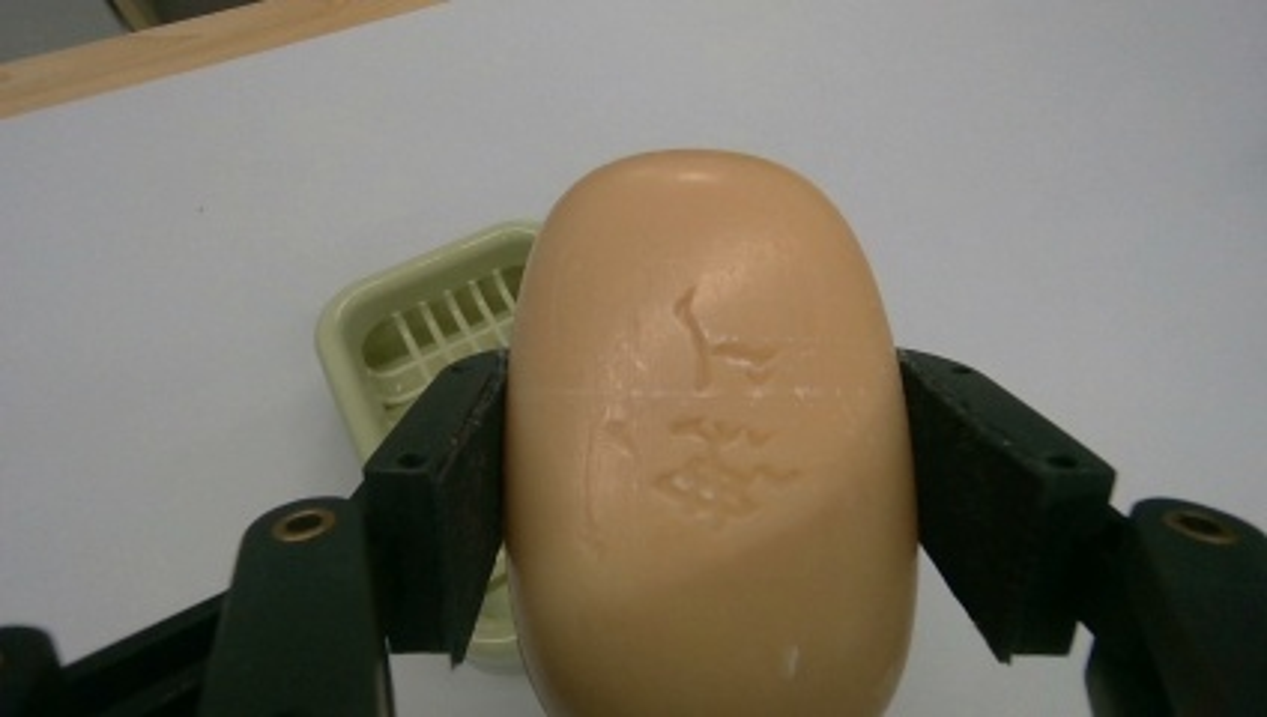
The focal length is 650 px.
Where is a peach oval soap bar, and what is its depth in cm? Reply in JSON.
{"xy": [709, 491], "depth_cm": 7.5}
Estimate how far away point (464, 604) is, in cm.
7.4
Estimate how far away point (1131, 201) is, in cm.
27.8
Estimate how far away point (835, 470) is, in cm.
7.6
